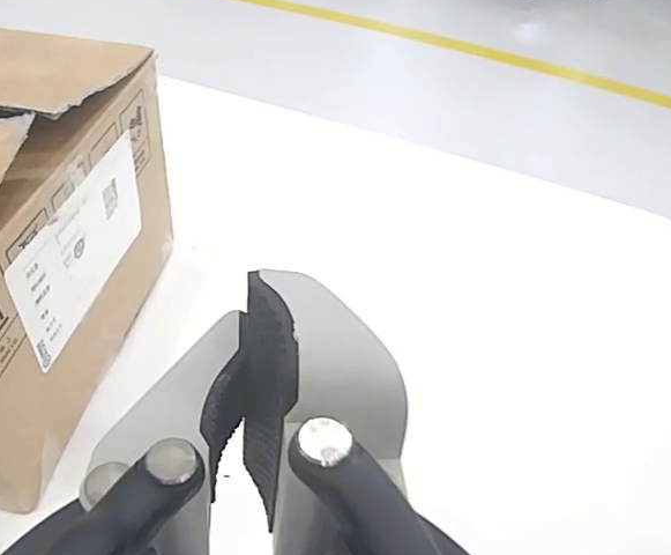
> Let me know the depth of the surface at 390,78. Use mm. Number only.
2004
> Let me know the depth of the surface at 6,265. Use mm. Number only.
225
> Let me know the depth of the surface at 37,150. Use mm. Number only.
256
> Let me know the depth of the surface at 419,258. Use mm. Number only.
480
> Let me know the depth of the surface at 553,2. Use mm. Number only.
2631
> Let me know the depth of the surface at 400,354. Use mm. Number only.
410
